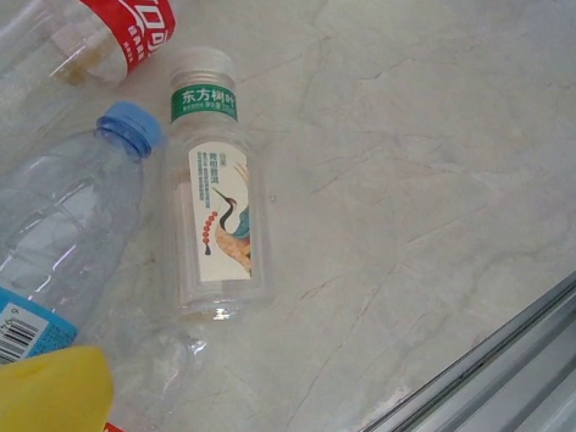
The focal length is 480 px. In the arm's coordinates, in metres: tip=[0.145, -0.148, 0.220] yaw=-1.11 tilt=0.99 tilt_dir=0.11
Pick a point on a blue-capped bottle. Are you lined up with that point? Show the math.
Blue-capped bottle: at (48, 231)
Where the gripper would land if it went straight down: (183, 398)
Gap right in the image: about -0.072 m
Gap up in the image: about 0.069 m
Image right, in the arm's axes = (cos(yaw), sin(yaw)) = (cos(-1.11), sin(-1.11)) = (0.445, -0.896)
Image up, in the arm's axes = (-sin(yaw), cos(yaw)) = (0.896, 0.445)
Move = gap right * image right + gap up * image up = -0.072 * (0.445, -0.896) + 0.069 * (0.896, 0.445) = (0.030, 0.095) m
New position = tip + move = (0.145, -0.148) + (0.030, 0.095) = (0.175, -0.053) m
Length of the move = sqrt(0.030^2 + 0.095^2) = 0.100 m
Lined up (within 0.02 m)? 0.100 >= 0.02, so no
